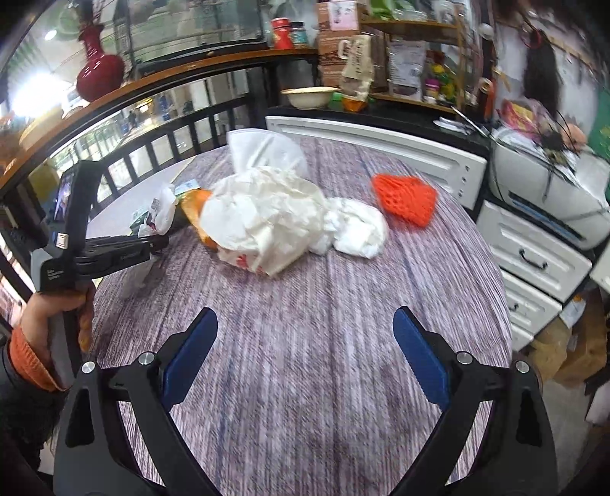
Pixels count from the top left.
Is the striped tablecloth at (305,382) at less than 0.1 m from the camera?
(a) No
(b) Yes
(a) No
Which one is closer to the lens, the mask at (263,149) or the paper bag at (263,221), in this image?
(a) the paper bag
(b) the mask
(a) the paper bag
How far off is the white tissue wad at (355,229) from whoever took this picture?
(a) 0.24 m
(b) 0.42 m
(a) 0.24 m
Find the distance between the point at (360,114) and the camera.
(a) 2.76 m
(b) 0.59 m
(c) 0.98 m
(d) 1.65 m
(b) 0.59 m
